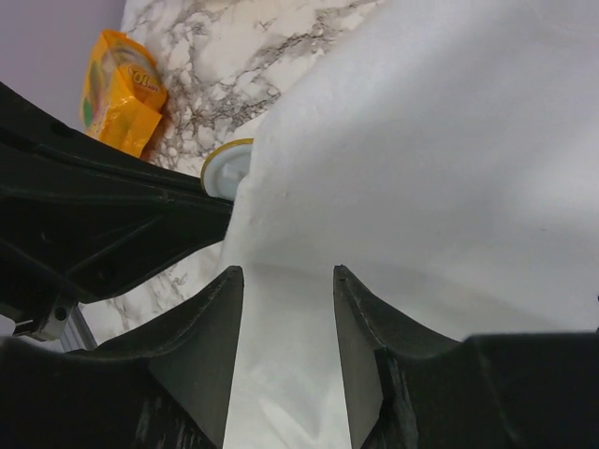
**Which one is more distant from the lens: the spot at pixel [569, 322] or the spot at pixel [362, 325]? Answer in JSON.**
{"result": "spot at pixel [569, 322]"}

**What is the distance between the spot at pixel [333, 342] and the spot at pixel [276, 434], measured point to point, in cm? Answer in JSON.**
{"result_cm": 9.4}

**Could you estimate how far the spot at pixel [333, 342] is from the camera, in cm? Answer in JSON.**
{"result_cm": 25.6}

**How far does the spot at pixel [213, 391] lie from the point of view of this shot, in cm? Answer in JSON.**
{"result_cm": 10.0}

